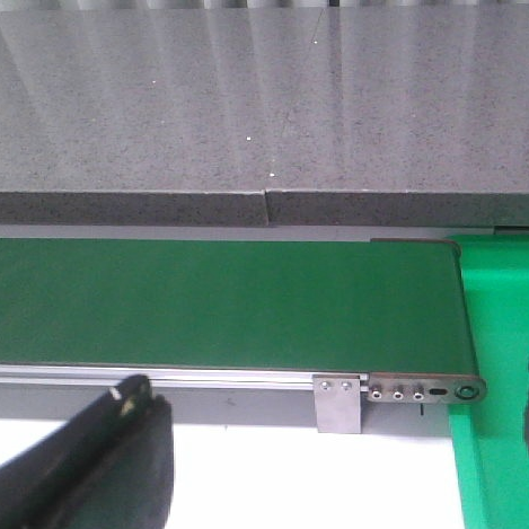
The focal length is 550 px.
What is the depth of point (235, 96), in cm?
70.8
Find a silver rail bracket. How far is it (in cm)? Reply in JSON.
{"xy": [337, 391], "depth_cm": 39.6}
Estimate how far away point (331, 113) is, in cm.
66.0
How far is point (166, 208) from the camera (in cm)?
54.4
